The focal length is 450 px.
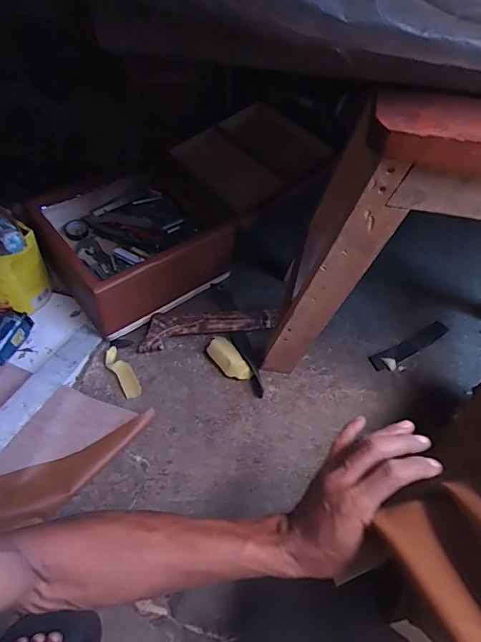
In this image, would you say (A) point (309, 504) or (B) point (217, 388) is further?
(B) point (217, 388)

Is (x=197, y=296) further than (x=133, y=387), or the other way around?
(x=197, y=296)

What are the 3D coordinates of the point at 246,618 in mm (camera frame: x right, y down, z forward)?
(8, 378, 571)

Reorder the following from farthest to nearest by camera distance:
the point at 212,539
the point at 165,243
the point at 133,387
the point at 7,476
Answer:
the point at 165,243 → the point at 133,387 → the point at 7,476 → the point at 212,539

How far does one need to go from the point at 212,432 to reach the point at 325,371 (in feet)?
0.737

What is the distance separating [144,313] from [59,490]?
31.7cm

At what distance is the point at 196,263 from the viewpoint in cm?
80.9

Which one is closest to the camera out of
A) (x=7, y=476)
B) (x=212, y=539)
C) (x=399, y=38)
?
(x=399, y=38)

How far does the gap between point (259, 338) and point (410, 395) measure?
0.278 metres

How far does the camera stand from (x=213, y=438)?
71.5 centimetres

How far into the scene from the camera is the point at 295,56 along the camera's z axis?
429mm

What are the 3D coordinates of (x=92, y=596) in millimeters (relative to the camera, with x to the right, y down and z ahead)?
(-125, 233, 380)

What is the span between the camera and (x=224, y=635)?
561mm

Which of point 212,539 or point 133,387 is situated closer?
point 212,539

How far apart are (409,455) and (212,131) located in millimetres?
763

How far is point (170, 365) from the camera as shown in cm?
79.1

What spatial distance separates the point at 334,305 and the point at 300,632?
41.8 cm

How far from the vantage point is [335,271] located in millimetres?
564

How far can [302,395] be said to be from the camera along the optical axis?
2.509ft

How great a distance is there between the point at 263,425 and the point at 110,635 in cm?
34.2

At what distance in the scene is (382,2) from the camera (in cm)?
35.6

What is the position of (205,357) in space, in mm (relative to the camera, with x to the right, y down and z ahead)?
(-62, 64, 798)

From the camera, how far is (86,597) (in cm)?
38.1
